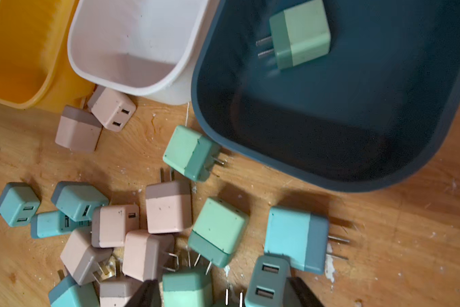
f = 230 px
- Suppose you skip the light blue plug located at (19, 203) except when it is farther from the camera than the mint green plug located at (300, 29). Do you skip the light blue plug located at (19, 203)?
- no
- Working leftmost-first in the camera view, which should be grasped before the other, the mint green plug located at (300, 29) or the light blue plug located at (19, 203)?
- the light blue plug
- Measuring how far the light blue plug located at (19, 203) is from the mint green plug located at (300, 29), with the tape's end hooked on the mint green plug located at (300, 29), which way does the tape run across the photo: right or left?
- left
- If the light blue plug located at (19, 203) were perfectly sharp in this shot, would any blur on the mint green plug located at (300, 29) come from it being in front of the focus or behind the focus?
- in front of the focus
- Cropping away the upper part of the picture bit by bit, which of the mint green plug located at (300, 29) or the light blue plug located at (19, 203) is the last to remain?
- the light blue plug
